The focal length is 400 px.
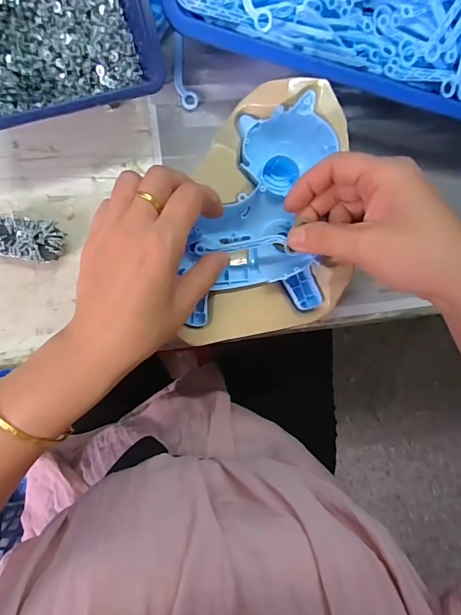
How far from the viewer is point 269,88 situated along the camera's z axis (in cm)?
31.5

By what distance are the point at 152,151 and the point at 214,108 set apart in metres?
0.063

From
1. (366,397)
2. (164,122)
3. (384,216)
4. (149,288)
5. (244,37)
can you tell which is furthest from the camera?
(366,397)

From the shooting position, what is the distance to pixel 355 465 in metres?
1.173

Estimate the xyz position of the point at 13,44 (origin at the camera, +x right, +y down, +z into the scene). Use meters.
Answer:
(-0.158, -0.189, 0.288)

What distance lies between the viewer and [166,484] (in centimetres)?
26.5

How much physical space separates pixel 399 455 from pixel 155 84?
4.030 ft

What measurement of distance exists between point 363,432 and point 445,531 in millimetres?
454

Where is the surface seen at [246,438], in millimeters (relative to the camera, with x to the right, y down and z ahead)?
(16, 138, 408)

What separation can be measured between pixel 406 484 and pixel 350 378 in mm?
393

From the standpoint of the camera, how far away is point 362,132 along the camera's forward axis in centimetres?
37.3

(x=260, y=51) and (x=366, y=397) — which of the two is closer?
(x=260, y=51)

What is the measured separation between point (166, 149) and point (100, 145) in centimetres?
5.5

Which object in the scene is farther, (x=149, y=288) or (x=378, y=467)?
(x=378, y=467)

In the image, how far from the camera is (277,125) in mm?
318

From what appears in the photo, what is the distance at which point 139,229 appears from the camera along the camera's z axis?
0.233 meters

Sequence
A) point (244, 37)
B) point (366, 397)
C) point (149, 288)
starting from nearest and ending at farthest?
point (149, 288), point (244, 37), point (366, 397)

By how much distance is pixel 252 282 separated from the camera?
31.2 centimetres

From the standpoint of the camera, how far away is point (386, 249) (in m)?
0.254

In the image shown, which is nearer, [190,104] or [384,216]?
[384,216]

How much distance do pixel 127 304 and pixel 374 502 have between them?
1.211 metres

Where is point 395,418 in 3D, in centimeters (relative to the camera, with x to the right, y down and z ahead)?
(47.7, 32.6, 117.3)

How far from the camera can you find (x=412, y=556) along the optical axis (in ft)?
4.045
